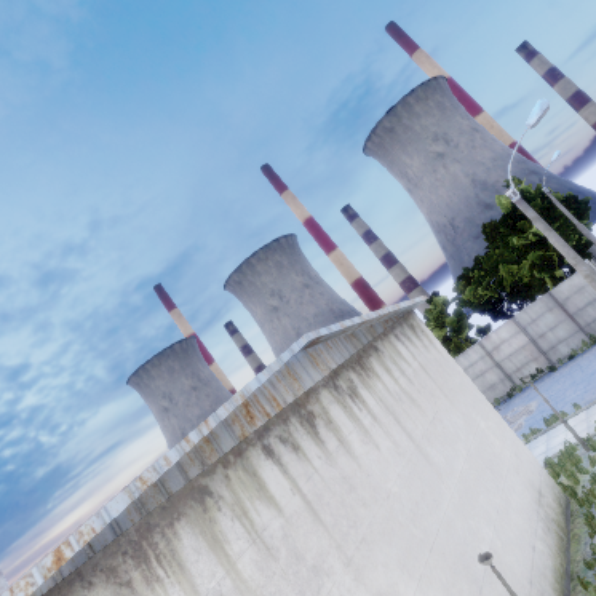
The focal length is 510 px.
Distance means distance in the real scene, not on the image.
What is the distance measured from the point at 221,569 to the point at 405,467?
19.4ft

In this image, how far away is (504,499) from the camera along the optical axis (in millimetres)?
14795

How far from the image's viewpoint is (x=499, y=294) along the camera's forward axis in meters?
37.4

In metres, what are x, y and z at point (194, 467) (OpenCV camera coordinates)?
(-1.64, 2.62, 8.42)

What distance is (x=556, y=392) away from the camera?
28173mm

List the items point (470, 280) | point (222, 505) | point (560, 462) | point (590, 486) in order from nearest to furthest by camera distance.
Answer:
point (222, 505) < point (590, 486) < point (560, 462) < point (470, 280)

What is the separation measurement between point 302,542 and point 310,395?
323cm

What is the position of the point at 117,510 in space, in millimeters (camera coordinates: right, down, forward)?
(-2190, 2537, 6541)

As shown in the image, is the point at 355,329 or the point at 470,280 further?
the point at 470,280

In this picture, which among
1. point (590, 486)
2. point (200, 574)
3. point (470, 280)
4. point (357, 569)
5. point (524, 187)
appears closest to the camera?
point (200, 574)

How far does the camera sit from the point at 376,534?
10391 millimetres

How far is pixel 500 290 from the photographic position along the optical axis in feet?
122

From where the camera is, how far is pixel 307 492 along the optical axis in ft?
32.1

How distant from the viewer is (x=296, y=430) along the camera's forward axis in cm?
1061

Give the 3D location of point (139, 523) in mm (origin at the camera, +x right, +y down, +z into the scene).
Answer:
(-2135, 2994, 7299)

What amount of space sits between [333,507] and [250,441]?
2044 millimetres

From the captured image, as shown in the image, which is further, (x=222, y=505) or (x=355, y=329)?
(x=355, y=329)

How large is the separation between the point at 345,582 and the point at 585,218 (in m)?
40.2

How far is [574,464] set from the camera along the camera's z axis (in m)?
19.6

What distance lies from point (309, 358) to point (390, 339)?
456 centimetres

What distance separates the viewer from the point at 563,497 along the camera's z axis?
17.6m

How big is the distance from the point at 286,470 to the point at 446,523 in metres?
4.72
